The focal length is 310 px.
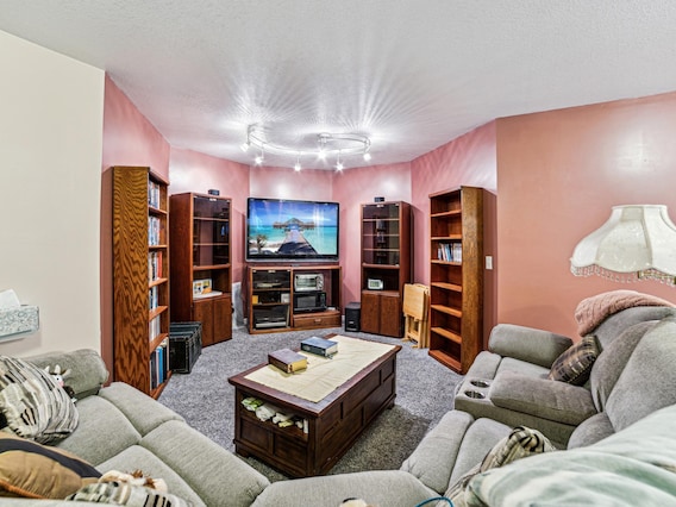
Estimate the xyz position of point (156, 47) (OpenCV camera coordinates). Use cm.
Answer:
(-116, -132, 194)

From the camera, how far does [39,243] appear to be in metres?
1.95

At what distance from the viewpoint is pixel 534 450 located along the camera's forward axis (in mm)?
778

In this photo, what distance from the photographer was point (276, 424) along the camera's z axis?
177 cm

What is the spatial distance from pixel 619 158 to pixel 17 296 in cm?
458

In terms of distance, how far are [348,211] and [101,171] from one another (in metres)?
3.54

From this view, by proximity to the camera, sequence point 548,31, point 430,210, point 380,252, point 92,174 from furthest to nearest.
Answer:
point 380,252 > point 430,210 > point 92,174 > point 548,31

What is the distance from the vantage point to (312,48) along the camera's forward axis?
194 cm

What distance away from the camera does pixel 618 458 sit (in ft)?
1.46

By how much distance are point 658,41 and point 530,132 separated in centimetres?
106

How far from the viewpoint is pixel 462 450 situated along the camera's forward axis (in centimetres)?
134

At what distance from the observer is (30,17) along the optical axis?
66.0 inches

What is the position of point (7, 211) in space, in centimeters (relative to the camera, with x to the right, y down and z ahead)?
(-199, -26, 181)

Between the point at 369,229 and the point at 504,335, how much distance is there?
2651 millimetres

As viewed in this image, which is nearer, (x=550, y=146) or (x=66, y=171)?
(x=66, y=171)

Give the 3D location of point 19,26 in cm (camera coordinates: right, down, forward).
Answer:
(-186, -132, 175)

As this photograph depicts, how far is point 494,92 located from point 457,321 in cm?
249

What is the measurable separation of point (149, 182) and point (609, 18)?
10.9 ft

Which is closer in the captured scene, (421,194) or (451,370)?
(451,370)

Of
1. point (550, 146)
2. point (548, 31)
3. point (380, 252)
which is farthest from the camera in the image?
point (380, 252)

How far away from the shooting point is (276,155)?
4.38 metres

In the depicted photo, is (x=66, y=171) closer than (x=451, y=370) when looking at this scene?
Yes

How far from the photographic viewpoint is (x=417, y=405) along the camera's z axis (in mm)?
2568
